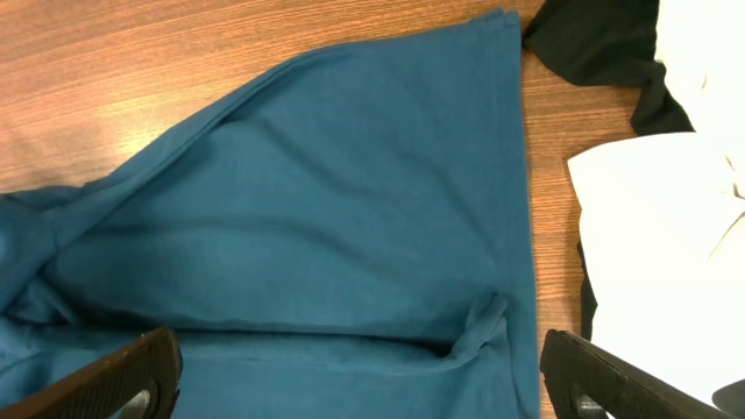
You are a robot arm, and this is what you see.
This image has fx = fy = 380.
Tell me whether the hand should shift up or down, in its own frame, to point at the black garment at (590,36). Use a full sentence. In gripper coordinates, pointing straight at the black garment at (590,36) requires the gripper to move up.
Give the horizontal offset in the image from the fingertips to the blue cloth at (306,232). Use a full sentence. The arm's lateral step to align the jaws with the blue cloth is 5.6 cm left.
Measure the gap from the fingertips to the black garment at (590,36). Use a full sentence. The Euclidean distance from the gripper fingertips to the black garment at (590,36) is 28.5 cm.
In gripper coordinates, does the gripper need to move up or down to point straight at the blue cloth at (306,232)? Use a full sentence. To aim directly at the blue cloth at (306,232), the end effector must shift, in its own frame, down.
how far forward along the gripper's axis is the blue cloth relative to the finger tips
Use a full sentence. To be level with the blue cloth, the gripper must still advance 22.1 cm.
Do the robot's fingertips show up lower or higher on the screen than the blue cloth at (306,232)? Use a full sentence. The robot's fingertips are lower in the 2D image.
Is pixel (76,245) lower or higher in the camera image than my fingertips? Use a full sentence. Pixel (76,245) is higher in the camera image.
